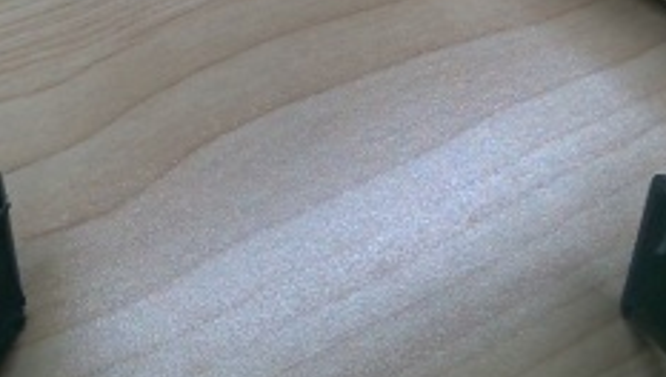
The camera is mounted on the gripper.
(1) Straight-line distance, the spot at 373,187 to the spot at 35,112? Report lengths in cm. Tell me briefly.
Solution: roughly 6.1 centimetres
(2) Distance of the spot at 310,329 from the lens? Report lengths in cm. Tell me briefly.
Solution: Close to 9.6 centimetres.
(3) How far do you reckon the spot at 127,72 is from the spot at 244,158? Report lengths in cm. Tell me briefly.
Solution: About 2.8 centimetres.
